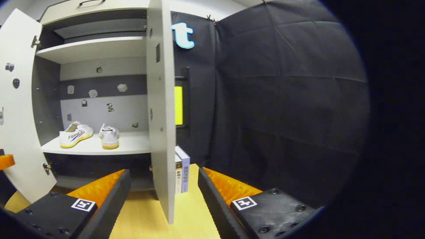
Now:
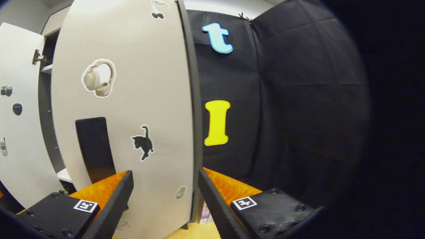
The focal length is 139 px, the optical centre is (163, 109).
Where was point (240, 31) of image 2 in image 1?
[205, 30]
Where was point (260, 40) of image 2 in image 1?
[220, 39]
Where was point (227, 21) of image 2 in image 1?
[194, 21]
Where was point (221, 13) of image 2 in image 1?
[190, 14]
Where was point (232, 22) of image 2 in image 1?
[198, 23]
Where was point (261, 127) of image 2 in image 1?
[216, 111]
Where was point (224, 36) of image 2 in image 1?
[188, 34]
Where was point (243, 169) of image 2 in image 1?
[203, 149]
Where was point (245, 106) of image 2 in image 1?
[202, 93]
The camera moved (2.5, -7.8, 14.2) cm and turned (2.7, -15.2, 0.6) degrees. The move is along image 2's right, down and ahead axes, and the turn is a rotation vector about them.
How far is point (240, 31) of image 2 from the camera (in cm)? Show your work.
Match in image 1: (205, 30)
Lens distortion: too large to triangulate
Estimated depth ~ 79.7 cm
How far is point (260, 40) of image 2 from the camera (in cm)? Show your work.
Match in image 1: (220, 39)
Lens distortion: too large to triangulate
Estimated depth ~ 73.0 cm
